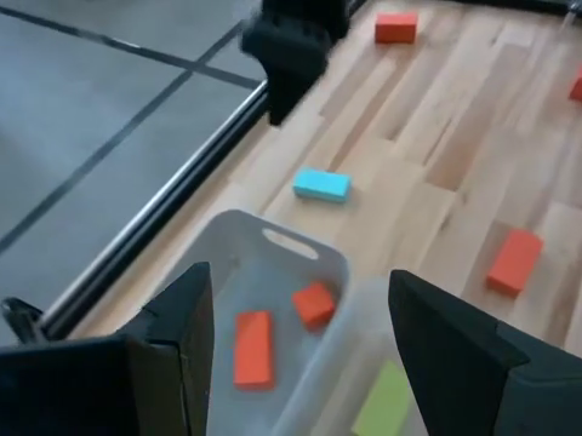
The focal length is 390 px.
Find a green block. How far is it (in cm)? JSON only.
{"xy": [386, 405], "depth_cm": 29.2}
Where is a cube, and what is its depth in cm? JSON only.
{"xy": [321, 185], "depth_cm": 44.3}
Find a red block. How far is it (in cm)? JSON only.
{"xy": [521, 250], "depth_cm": 35.9}
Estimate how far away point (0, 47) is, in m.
2.657
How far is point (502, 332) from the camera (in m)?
0.071
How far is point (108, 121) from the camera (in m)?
2.025
